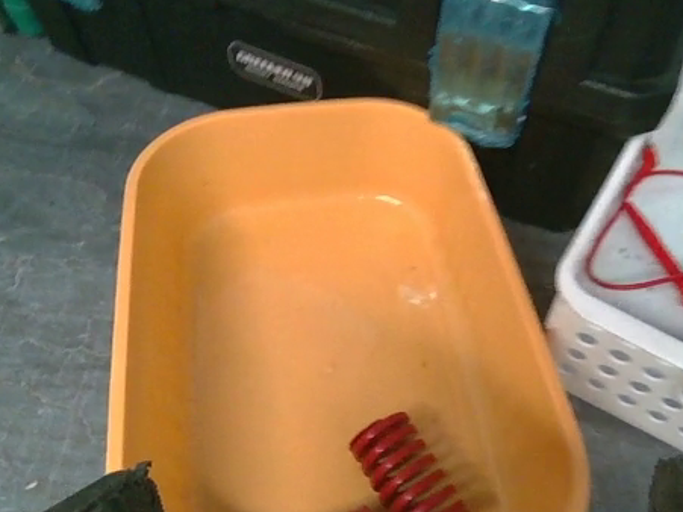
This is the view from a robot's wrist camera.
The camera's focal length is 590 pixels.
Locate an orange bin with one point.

x=283, y=309

